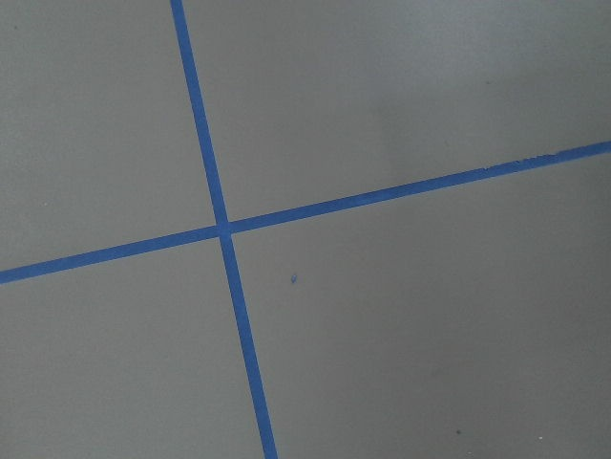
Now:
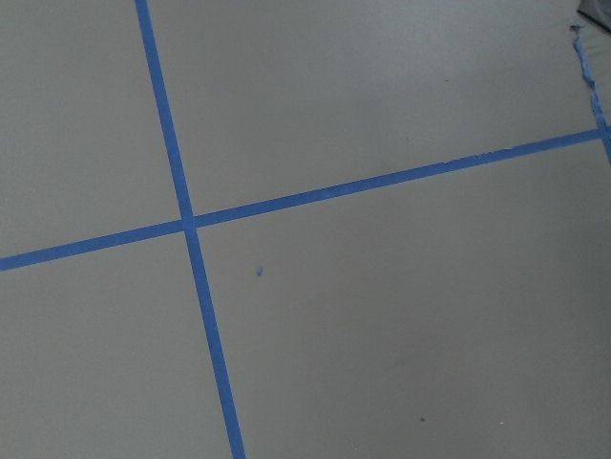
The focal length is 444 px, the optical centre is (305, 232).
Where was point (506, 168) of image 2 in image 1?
[549, 174]
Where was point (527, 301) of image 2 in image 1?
[569, 313]
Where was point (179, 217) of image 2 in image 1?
[213, 223]
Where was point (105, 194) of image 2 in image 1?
[141, 199]
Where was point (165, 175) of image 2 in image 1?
[200, 180]
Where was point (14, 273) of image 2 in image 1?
[53, 278]
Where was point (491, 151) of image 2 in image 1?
[533, 156]
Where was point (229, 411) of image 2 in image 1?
[263, 419]
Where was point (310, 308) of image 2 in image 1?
[345, 316]
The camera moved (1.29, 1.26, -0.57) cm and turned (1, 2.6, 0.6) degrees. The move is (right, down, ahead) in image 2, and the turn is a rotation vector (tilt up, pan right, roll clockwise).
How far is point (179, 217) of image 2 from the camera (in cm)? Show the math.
Match in image 1: (213, 223)
Lens distortion: small
Corrected for the turn = (213, 223) rotated by (-1, -2.6, -0.6) degrees = (192, 232)
Parallax in y = 232 − 217 = 15 px
Pixels from centre = 232 − 232 = 0 px
Depth = (focal length × move down − pixels from centre × move ahead) / parallax = (444 × 1.26 − 0 × (-0.57)) / 15 = (559.44 − 0) / 15 = 559.44 / 15 = 37.3 cm
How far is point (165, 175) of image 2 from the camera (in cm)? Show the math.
Match in image 1: (200, 180)
Lens distortion: small
Corrected for the turn = (200, 180) rotated by (-1, -2.6, -0.6) degrees = (178, 188)
Parallax in x = 178 − 165 = 13 px
Pixels from centre = 178 − 305 = -127 px
Depth = (focal length × move right − pixels from centre × move ahead) / parallax = (444 × 1.29 − (-127) × (-0.57)) / 13 = (572.76 − 72.39) / 13 = 500.37 / 13 = 38.5 cm
